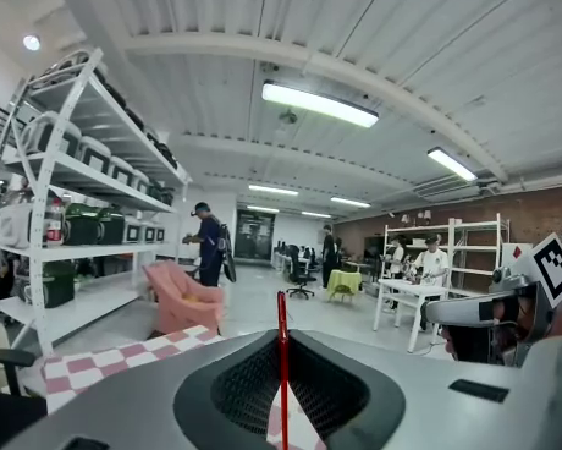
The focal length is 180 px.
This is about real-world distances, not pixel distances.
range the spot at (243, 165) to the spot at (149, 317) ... 11.4 feet
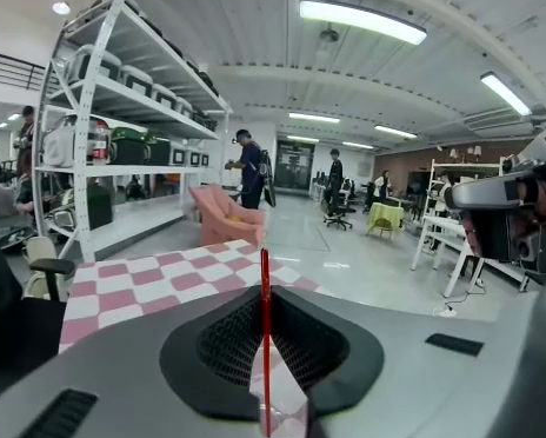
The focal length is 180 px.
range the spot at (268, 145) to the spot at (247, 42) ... 10.0 feet
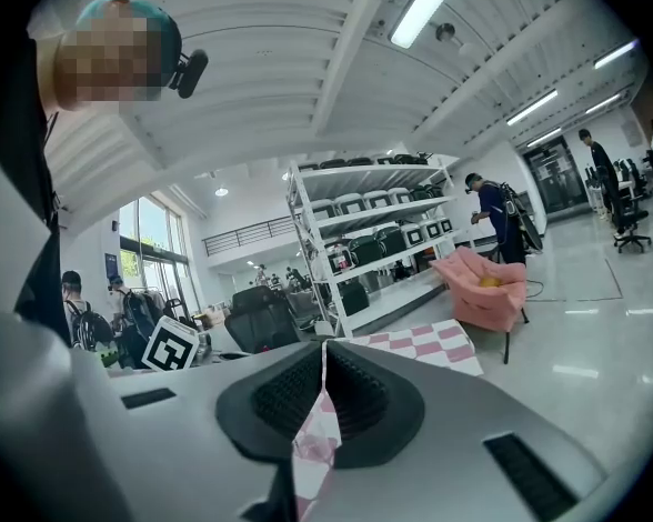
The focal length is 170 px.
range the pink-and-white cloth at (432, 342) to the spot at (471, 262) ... 4.7 feet
